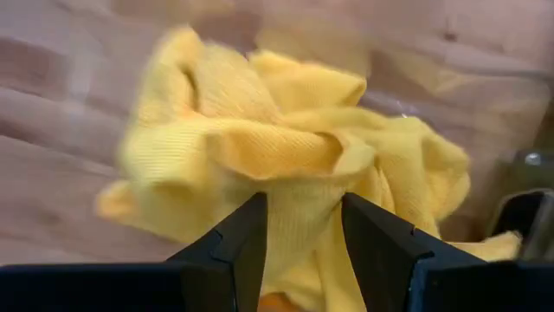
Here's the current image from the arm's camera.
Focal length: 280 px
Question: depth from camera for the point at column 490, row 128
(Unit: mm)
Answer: 229 mm

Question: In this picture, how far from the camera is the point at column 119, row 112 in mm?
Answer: 249 mm

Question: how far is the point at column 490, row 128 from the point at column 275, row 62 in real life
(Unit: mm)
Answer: 184 mm

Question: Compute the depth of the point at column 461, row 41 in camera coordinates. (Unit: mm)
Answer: 224 mm

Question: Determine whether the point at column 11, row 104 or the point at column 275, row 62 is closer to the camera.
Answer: the point at column 275, row 62

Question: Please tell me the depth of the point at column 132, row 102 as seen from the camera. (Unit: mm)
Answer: 248 mm

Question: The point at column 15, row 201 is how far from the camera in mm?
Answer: 265 mm

